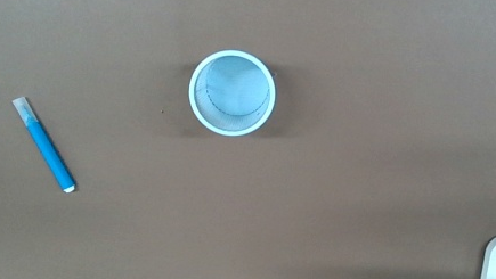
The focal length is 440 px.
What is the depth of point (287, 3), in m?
0.532
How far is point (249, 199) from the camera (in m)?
0.596
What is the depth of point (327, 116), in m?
0.569
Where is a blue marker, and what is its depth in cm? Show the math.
Pixel: (22, 106)
Edges: (17, 98), (71, 191)
Size in pixels = sqrt((71 - 17)**2 + (191 - 98)**2) = 108 px
Real size ~ 13.5 cm
Depth = focal length * real size / size in pixels = 440 * 13.5 / 108 = 55.0 cm
